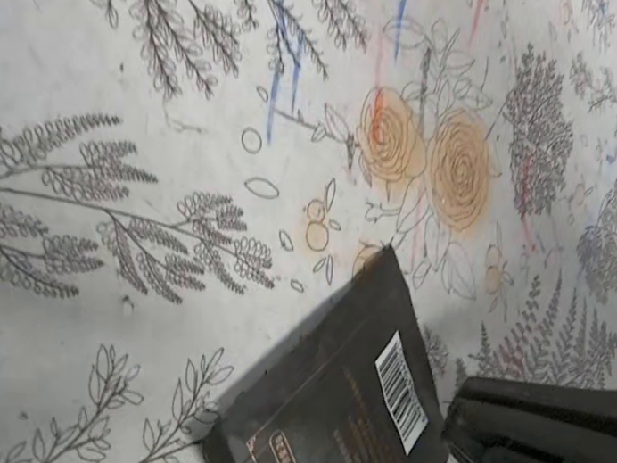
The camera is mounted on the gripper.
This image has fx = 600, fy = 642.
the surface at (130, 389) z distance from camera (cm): 12.8
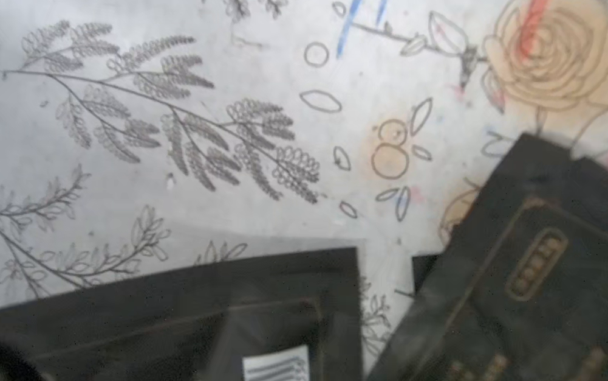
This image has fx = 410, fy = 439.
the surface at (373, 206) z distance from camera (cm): 10.1
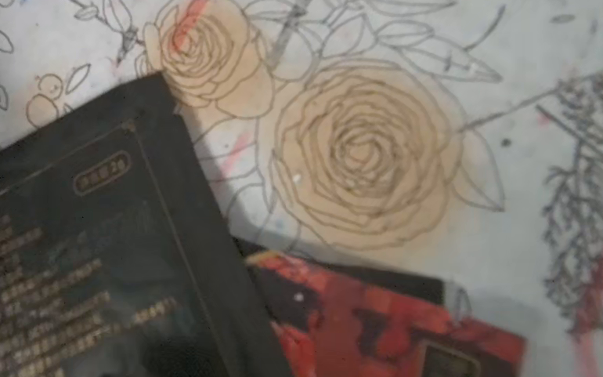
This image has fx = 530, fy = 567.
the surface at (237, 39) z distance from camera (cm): 12.3
